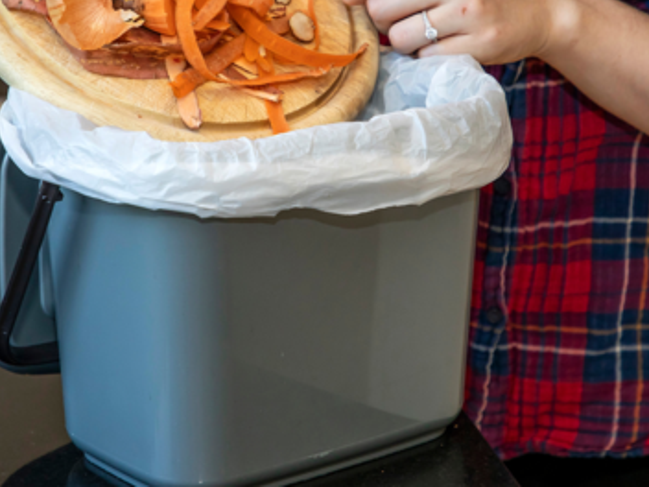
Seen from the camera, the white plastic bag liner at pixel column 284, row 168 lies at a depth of 54 centimetres.
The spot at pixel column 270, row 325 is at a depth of 56 centimetres.
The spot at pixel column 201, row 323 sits 55 centimetres from the camera.
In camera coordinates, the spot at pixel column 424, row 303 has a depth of 60 centimetres.
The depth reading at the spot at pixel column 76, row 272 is 58 centimetres.
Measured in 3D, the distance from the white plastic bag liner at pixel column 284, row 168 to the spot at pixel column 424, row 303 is 11 centimetres.
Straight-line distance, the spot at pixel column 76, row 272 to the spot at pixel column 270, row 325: 10 centimetres.
